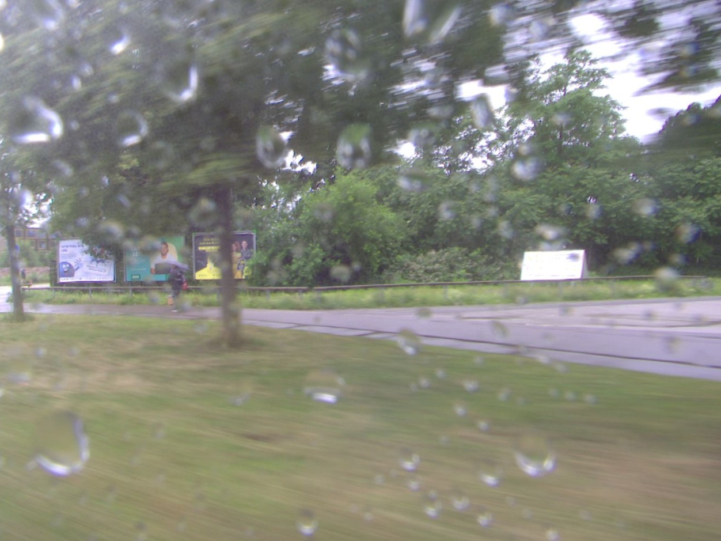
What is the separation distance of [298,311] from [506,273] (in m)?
17.6

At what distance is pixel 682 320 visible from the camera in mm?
15619

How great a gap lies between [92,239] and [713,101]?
32.0 meters

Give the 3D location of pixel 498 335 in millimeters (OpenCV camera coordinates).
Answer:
(2879, 1312, 12340)

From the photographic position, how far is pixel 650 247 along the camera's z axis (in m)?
38.9

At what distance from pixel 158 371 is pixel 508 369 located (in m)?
5.28

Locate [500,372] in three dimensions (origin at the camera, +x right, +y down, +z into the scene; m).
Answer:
(2.01, 1.42, 8.49)

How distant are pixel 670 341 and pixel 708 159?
706 cm

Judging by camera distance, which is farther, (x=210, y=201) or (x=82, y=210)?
(x=210, y=201)

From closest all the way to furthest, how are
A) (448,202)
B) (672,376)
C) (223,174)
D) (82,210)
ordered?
(223,174)
(672,376)
(82,210)
(448,202)

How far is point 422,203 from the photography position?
113 ft

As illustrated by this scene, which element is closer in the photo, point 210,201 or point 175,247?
point 210,201

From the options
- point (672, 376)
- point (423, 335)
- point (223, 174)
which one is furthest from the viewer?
point (423, 335)

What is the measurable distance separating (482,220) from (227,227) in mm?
25092

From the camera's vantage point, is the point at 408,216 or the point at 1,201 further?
the point at 408,216

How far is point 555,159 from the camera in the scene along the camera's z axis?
40.2 m

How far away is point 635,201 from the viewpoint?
3661cm

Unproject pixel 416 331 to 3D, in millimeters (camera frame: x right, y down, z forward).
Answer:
(1252, 1338, 13185)

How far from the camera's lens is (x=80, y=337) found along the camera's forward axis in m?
12.5

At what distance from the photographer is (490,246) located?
116 ft

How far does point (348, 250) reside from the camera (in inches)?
1238

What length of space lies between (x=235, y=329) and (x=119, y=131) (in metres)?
4.35

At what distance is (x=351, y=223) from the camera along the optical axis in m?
30.3
